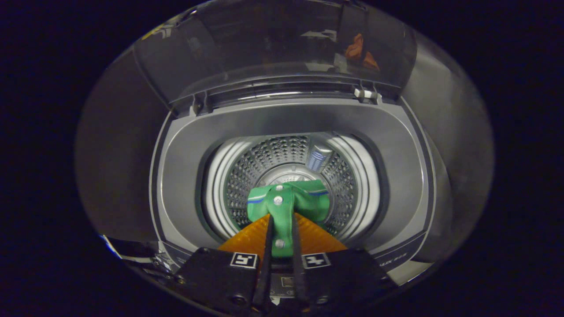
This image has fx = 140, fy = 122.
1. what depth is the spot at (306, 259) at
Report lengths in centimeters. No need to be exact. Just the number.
6
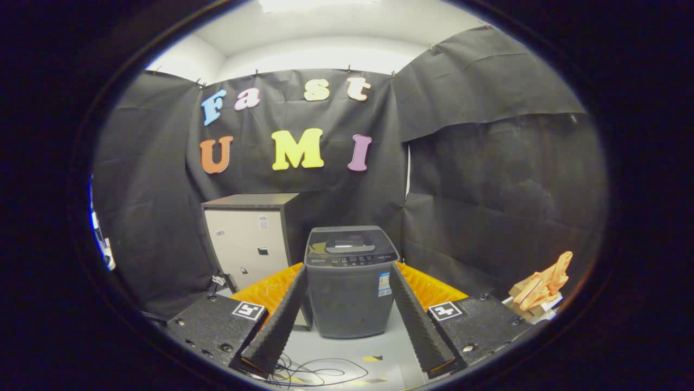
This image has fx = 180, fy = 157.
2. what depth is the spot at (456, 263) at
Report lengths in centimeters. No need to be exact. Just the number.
71
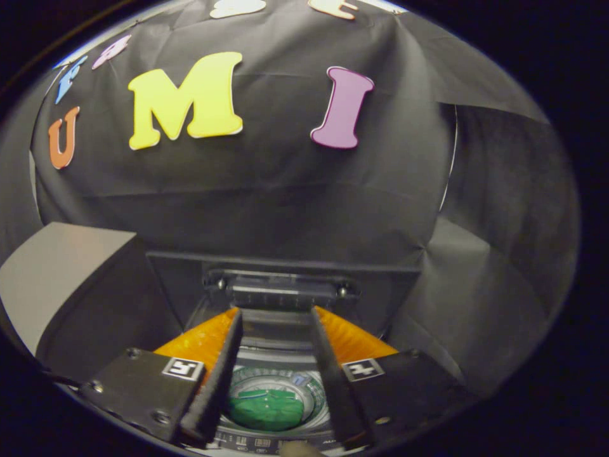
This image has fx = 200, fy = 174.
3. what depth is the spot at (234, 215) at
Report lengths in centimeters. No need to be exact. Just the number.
59
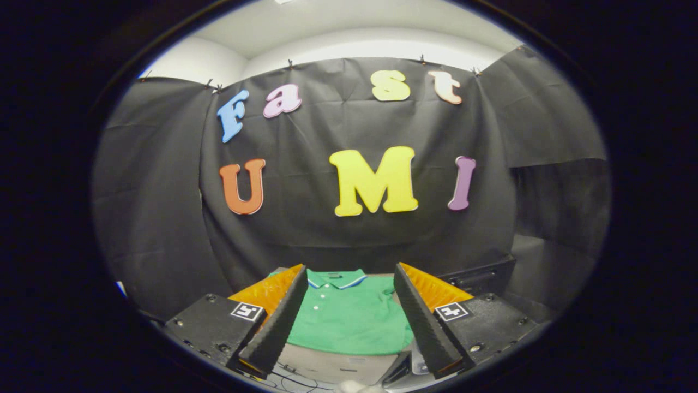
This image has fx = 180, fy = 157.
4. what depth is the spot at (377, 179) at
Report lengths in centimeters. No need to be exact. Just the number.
74
